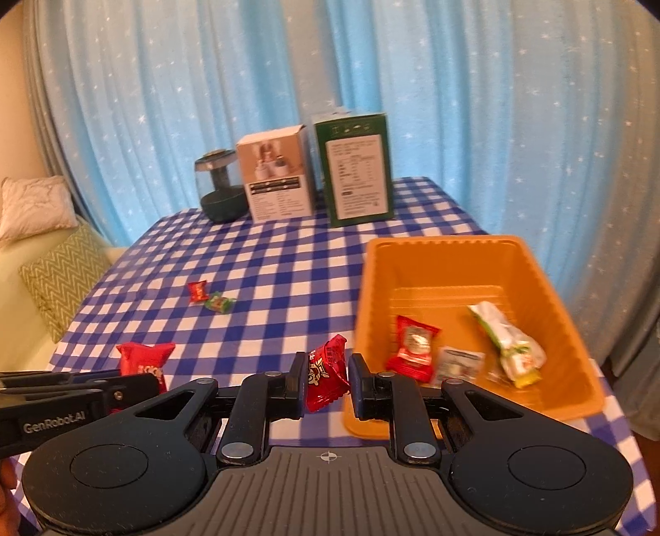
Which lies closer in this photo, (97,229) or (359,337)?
(359,337)

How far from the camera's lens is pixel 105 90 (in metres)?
0.873

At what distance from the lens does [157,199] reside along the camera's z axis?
3.604 ft

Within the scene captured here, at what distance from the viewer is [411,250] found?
1.300 ft

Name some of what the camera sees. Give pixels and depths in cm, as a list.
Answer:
- red sachet (414,347): 29.3 cm
- silvery packet (460,364): 27.1 cm
- white-and-green bar (507,343): 27.3 cm
- orange plastic tray (412,264): 40.2 cm

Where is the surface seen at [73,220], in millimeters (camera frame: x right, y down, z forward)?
(-1194, -246, 1079)

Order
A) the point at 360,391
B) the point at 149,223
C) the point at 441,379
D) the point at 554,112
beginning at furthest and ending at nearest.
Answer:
the point at 149,223 → the point at 554,112 → the point at 441,379 → the point at 360,391

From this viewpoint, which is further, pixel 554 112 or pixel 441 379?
pixel 554 112

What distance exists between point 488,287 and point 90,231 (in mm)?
1564

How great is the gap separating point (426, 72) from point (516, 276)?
0.579 metres

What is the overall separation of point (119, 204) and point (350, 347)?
134.8cm

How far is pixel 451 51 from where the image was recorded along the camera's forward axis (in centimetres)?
64.6

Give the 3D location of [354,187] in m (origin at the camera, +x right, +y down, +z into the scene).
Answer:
(0.045, -0.146, 0.553)

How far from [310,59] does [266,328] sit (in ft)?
2.122

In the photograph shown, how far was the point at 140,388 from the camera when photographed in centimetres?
13.9

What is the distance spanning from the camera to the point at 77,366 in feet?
1.171

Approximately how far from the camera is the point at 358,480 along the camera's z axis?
47 mm

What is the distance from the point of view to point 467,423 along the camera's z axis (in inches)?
2.47
